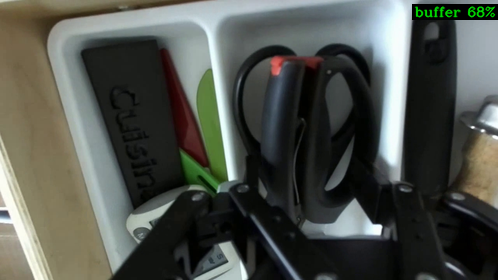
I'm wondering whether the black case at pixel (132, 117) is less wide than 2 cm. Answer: No
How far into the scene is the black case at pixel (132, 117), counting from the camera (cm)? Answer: 18.6
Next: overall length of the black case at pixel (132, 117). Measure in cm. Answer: 10.4
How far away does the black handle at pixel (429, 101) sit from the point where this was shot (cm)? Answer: 16.5
